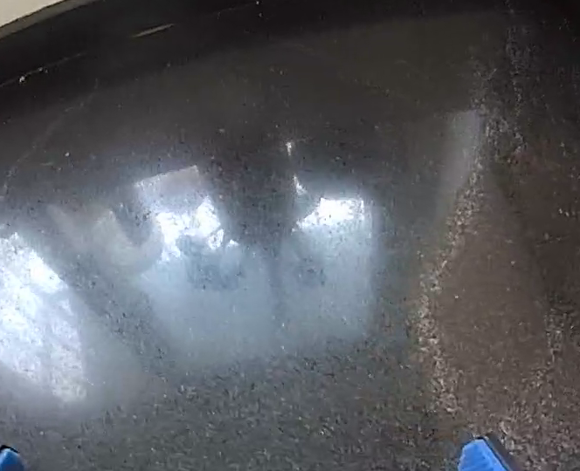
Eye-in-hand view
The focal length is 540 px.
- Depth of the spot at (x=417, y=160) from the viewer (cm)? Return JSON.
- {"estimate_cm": 23.7}
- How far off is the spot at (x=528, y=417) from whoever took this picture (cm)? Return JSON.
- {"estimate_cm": 17.3}
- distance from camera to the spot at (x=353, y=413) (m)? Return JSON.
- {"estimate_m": 0.184}
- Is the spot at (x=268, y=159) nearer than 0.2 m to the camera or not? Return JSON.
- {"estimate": false}
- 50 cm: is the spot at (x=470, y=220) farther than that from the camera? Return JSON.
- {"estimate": false}
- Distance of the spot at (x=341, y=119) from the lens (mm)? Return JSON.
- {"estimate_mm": 256}
